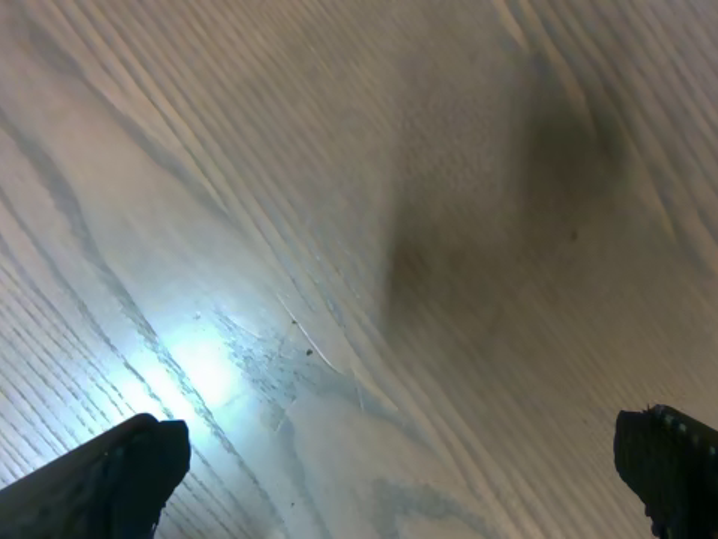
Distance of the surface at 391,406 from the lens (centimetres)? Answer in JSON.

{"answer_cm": 25}

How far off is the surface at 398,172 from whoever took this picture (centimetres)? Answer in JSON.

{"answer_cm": 26}

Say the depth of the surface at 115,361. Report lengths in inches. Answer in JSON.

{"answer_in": 10}

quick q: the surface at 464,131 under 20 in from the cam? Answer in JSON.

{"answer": true}

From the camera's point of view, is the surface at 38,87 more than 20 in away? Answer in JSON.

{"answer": false}

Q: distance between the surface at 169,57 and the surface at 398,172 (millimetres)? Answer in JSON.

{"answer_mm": 130}

